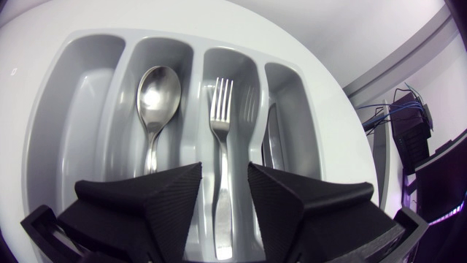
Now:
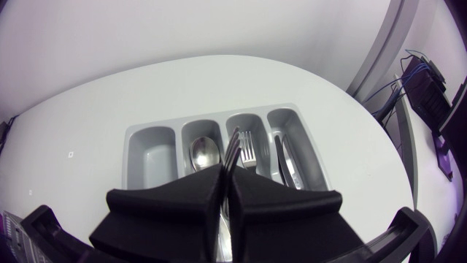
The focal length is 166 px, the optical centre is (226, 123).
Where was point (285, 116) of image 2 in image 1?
[285, 79]
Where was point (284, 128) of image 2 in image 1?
[275, 95]
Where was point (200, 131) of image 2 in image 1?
[164, 57]
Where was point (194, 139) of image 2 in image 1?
[151, 67]
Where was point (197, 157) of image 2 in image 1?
[146, 92]
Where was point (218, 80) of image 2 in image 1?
[208, 17]
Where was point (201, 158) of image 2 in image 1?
[151, 95]
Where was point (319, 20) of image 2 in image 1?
[339, 10]
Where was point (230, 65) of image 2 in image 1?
[227, 9]
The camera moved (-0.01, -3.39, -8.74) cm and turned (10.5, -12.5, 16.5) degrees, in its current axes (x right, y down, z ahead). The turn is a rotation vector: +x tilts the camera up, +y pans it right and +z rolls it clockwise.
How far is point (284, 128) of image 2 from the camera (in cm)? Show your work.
Match in image 1: (275, 95)
Lens distortion: small
With the camera's turn undone = (275, 95) rotated by (-10.5, 12.5, -16.5) degrees = (309, 105)
Disparity in x = 309 - 284 = 25 px
Pixels from centre = 309 - 226 = 83 px
Depth = (focal length * move right - pixels from centre * move ahead) / disparity = (166 * (-0.01) - 83 * (-8.74)) / 25 = (-1.66 - (-725.42)) / 25 = 723.76 / 25 = 29.0 cm
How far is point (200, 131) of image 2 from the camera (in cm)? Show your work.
Match in image 1: (164, 57)
Lens distortion: too large to triangulate
Depth ≈ 25.5 cm
